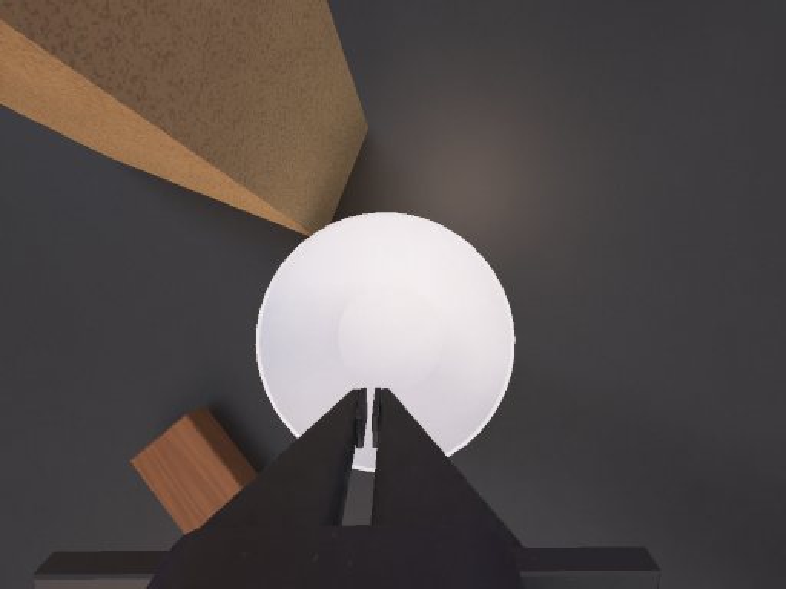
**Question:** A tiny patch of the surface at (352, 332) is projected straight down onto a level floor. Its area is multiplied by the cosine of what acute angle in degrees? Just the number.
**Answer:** 0

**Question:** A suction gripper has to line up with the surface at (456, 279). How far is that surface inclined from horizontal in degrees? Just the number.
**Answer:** 52

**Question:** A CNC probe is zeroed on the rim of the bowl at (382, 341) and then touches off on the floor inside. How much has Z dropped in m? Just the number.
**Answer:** 0.041

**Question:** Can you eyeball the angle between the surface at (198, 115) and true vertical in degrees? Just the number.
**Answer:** 0

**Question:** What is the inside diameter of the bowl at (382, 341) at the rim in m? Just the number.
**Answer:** 0.117

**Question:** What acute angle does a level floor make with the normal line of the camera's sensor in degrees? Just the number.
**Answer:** 85

